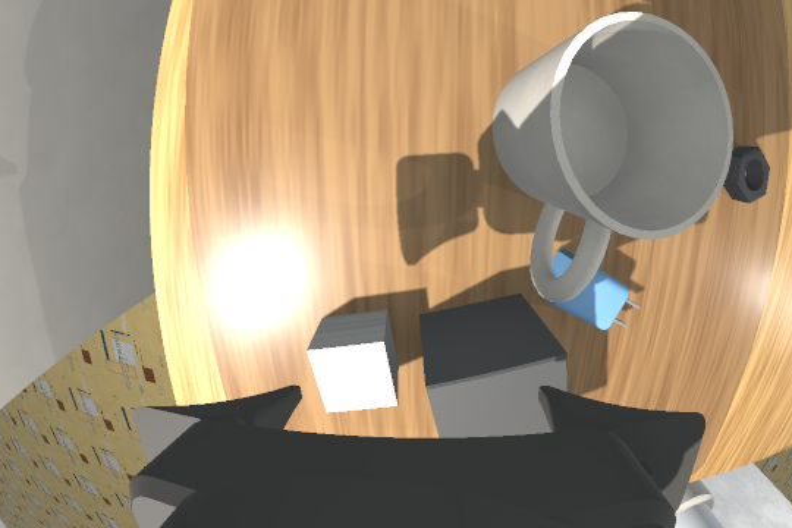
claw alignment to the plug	8 centimetres right, 2 centimetres up.
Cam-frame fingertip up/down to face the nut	Up.
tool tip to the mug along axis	7 centimetres.
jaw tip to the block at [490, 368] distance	3 centimetres.
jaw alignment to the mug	10 centimetres right, 10 centimetres up.
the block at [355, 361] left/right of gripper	Left.
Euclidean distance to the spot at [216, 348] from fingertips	15 centimetres.
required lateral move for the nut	Right.
